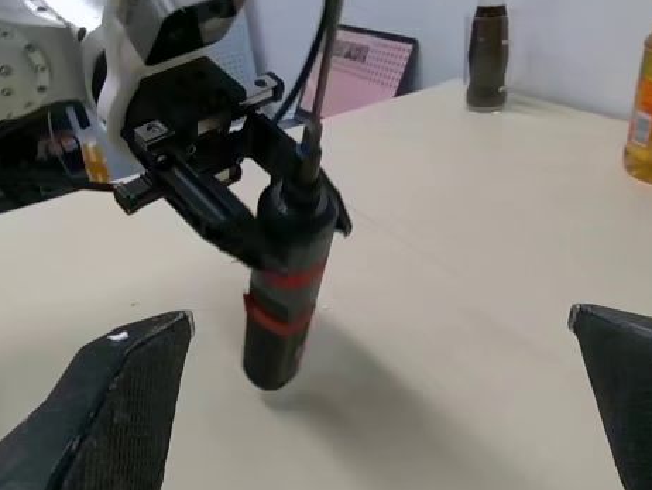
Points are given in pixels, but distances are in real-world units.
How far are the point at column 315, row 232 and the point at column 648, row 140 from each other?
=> around 45.7 cm
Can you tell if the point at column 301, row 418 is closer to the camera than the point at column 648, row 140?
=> yep
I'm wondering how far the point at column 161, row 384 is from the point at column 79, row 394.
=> around 2.0 cm
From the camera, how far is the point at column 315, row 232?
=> around 22.2 cm
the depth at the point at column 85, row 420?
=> around 6.2 cm
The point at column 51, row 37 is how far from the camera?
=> around 26.4 cm
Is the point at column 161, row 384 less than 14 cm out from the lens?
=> yep
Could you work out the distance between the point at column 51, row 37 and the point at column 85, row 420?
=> around 25.5 cm
